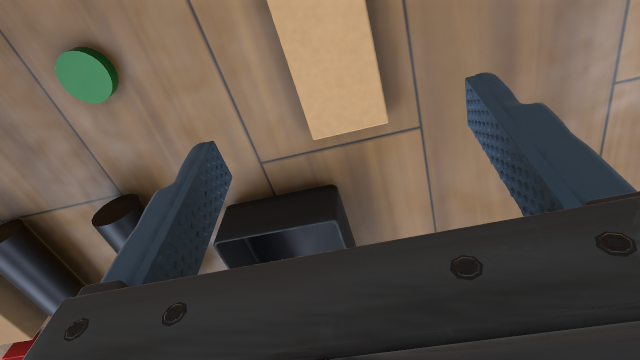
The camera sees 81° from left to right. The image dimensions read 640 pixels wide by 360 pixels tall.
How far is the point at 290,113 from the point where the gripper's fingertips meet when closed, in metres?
0.155

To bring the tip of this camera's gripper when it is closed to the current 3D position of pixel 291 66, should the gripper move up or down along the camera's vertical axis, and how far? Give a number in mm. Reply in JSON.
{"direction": "up", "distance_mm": 59}

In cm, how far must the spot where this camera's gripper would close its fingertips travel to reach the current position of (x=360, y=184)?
19.1

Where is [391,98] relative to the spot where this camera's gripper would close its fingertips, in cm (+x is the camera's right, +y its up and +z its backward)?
(4.8, 4.3, -13.8)

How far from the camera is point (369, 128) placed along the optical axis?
305 mm

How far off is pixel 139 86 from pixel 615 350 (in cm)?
31.5

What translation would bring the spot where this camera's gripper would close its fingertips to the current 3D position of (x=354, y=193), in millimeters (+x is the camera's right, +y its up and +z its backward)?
(25, -32, -193)

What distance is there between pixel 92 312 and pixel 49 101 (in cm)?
29.7

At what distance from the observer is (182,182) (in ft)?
0.431

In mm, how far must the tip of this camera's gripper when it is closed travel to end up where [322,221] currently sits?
157

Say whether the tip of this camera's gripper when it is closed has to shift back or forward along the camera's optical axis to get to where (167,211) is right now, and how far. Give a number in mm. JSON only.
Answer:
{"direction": "back", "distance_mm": 32}

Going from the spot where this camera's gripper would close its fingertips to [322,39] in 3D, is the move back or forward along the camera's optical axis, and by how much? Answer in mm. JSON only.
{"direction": "forward", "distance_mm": 96}

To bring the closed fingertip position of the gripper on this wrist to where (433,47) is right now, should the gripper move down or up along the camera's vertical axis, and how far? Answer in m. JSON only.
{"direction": "up", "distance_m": 0.074}

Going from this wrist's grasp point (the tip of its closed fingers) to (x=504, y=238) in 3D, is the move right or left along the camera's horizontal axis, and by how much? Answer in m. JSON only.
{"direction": "right", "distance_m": 0.022}

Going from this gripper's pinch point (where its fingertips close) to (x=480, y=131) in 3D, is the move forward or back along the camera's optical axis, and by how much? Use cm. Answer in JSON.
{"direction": "back", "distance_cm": 2.1}

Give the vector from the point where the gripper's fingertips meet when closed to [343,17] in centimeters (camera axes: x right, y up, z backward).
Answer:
(0.8, 8.4, -8.7)

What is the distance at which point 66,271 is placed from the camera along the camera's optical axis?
39.9 cm

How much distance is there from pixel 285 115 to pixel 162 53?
100 mm

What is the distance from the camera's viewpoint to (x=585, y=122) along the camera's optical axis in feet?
0.971

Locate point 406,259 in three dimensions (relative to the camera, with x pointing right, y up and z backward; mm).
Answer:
(14, -13, -62)
